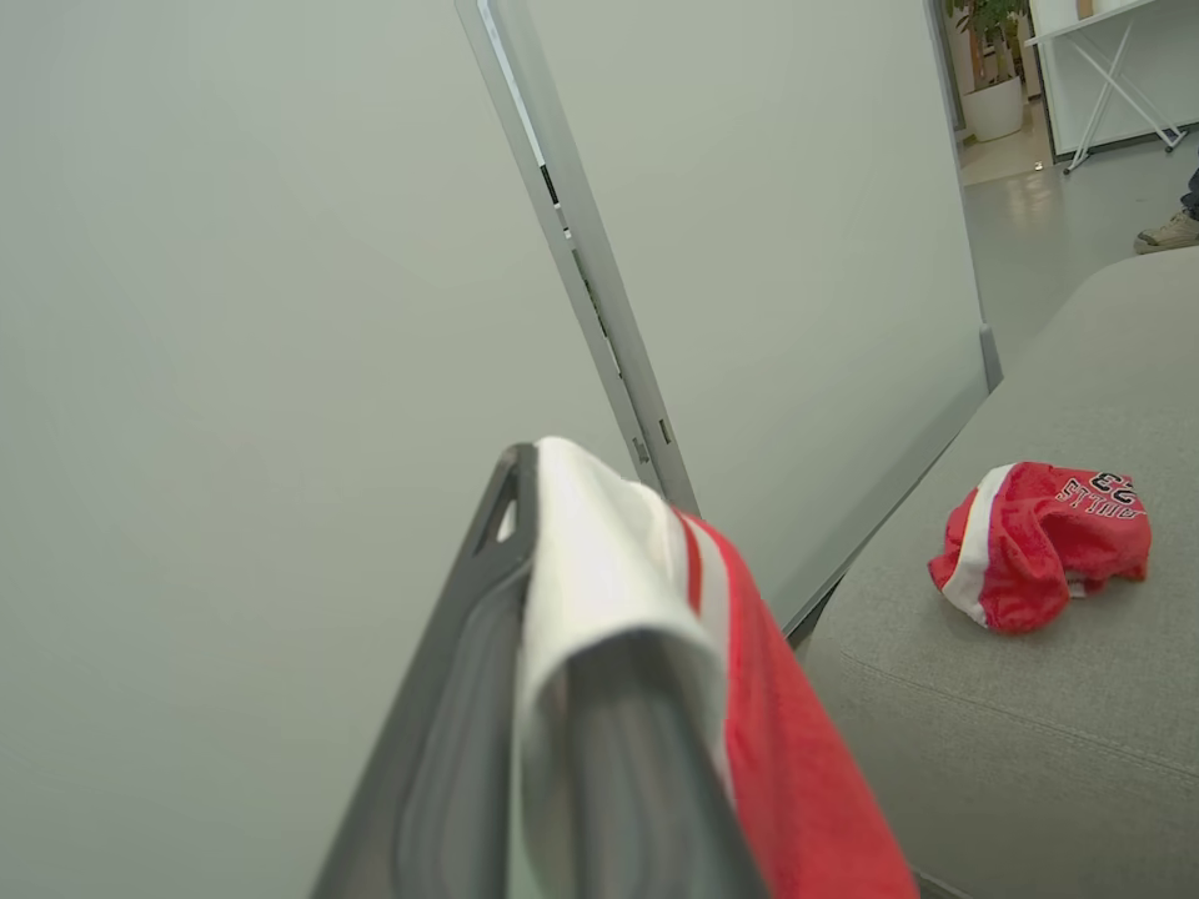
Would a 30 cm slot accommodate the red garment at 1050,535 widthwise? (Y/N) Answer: Y
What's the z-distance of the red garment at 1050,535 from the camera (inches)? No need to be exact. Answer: That's 18 in.
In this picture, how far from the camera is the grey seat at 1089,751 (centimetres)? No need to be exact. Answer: 40 cm from the camera.
